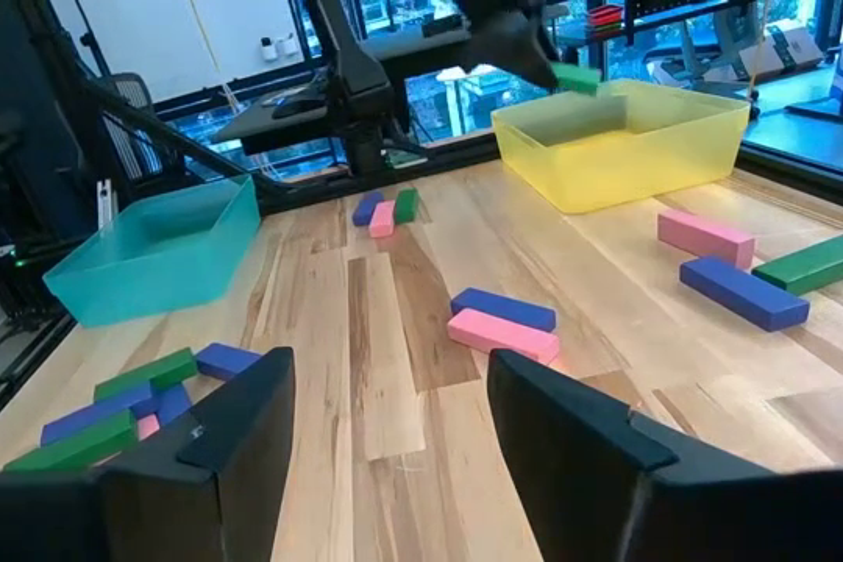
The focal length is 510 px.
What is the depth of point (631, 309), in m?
0.356
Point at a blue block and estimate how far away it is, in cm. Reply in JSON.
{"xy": [740, 291], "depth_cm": 32.2}
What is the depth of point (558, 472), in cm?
7.9
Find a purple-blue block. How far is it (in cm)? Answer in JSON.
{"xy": [139, 400], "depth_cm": 35.1}
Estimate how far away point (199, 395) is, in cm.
38.8
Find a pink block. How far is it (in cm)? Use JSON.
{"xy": [706, 239], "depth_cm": 37.6}
